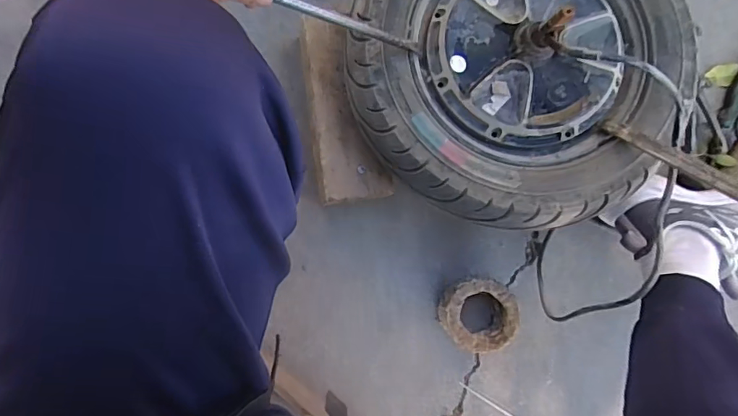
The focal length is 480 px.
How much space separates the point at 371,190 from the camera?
23.55 inches

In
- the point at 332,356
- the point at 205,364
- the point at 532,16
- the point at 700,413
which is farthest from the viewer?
the point at 332,356

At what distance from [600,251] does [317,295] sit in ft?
1.372

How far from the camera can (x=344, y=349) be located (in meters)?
0.671

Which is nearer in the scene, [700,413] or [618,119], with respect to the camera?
[700,413]

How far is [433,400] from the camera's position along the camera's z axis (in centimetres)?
69.1

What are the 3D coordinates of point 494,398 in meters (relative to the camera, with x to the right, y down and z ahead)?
(0.172, 0.267, 0.708)

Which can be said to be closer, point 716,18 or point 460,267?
point 460,267

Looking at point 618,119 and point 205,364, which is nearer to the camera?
point 205,364

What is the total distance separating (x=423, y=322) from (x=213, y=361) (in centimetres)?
44.6

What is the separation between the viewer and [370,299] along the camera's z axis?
2.241ft

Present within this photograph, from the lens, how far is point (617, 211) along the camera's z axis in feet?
2.318

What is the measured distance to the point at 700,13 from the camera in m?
0.798

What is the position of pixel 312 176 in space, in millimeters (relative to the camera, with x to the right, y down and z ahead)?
(-81, -44, 653)

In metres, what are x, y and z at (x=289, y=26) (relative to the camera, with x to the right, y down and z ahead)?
(-0.118, -0.266, 0.677)

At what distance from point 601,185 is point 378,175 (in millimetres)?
246

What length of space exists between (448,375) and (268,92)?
0.570m

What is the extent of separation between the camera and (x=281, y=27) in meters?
0.675

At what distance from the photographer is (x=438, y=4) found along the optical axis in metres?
0.552

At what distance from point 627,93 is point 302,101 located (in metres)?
0.395

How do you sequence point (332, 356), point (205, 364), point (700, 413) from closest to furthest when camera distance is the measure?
1. point (205, 364)
2. point (700, 413)
3. point (332, 356)

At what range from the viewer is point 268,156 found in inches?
9.61

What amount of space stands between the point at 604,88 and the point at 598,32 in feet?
0.211
